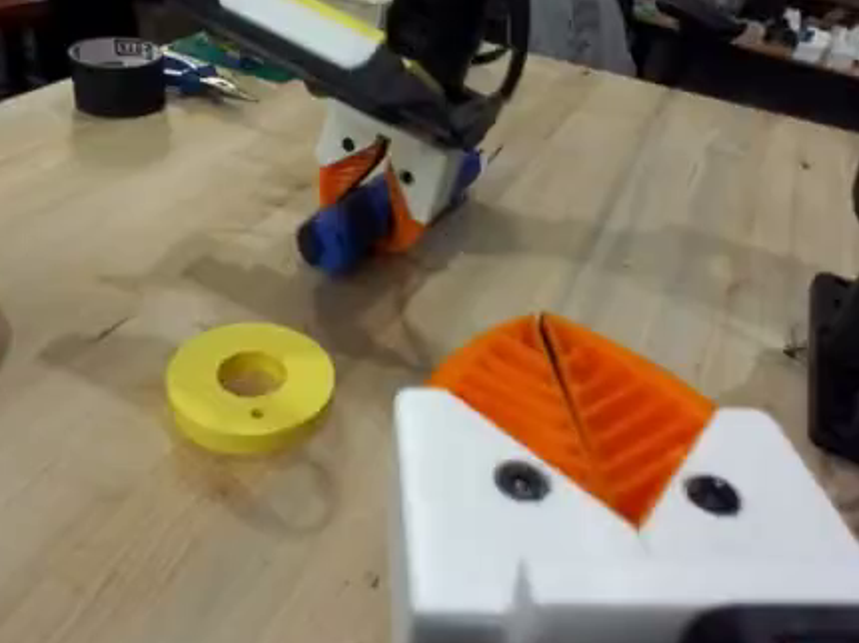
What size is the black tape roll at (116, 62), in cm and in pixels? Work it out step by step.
Real size: about 8.0 cm
Edge pixels: (72, 77), (162, 77)
Size in pixels = 162 - 72 = 90 px
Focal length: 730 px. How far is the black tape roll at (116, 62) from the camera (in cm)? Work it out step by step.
Depth = focal length * real size / size in pixels = 730 * 8.0 / 90 = 64.9 cm
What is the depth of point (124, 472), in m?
0.348
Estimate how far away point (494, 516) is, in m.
0.107
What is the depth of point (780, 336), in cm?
49.1
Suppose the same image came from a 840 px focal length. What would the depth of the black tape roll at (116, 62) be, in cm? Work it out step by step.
Depth = focal length * real size / size in pixels = 840 * 8.0 / 90 = 74.7 cm
